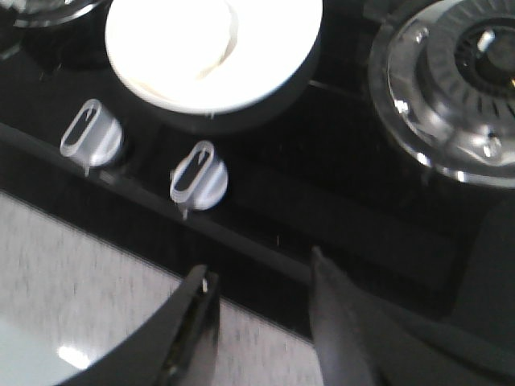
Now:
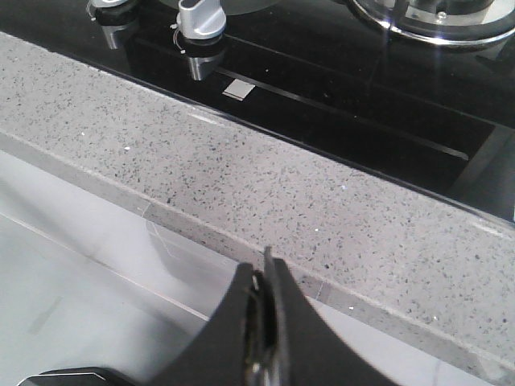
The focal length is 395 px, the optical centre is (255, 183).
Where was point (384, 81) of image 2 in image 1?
[418, 255]
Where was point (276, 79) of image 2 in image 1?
[290, 254]
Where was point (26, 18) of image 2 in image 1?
[20, 173]
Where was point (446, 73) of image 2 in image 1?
[497, 239]
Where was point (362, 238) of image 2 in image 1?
out of view
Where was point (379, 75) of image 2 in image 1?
[412, 246]
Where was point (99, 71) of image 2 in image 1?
[100, 246]
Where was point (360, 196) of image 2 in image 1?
out of view
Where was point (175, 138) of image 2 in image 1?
hidden
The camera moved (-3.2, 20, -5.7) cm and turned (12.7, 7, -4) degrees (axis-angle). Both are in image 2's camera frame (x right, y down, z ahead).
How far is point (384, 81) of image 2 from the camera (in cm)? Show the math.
Match in image 1: (418, 255)
Lens distortion: small
Without the rotation = (418, 255) rotated by (-12.7, -7, 4) degrees = (364, 356)
Shift in y = 356 - 81 = 275 px
Pixels from centre = 356 - 183 = 173 px
Depth = (focal length · move down - pixels from centre · move ahead) / shift = (395 · 20 - 173 · (-5.7)) / 275 = (7900 - (-986.1)) / 275 = 8886.1 / 275 = 32.3 cm
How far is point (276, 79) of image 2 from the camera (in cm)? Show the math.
Match in image 1: (290, 254)
Lens distortion: small
Without the rotation = (290, 254) rotated by (-12.7, -7, 4) degrees = (234, 350)
Shift in y = 350 - 79 = 271 px
Pixels from centre = 350 - 183 = 167 px
Depth = (focal length · move down - pixels from centre · move ahead) / shift = (395 · 20 - 167 · (-5.7)) / 271 = (7900 - (-951.9)) / 271 = 8851.9 / 271 = 32.7 cm
